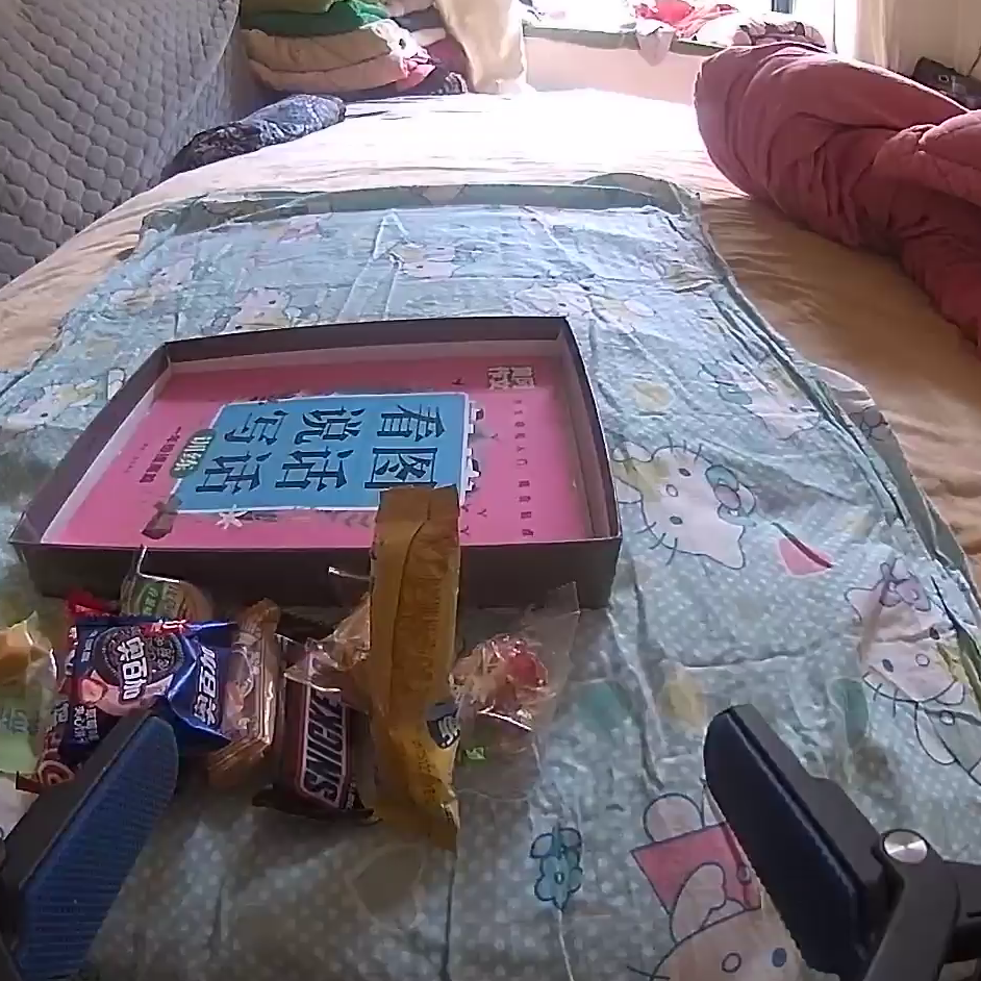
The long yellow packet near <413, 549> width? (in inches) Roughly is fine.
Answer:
1 inch.
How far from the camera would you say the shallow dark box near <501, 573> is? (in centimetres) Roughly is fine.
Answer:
27 centimetres.
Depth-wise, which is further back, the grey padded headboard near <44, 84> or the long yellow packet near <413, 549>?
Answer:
The grey padded headboard.
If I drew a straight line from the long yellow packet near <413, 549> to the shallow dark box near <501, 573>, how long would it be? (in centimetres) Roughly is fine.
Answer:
8 centimetres.
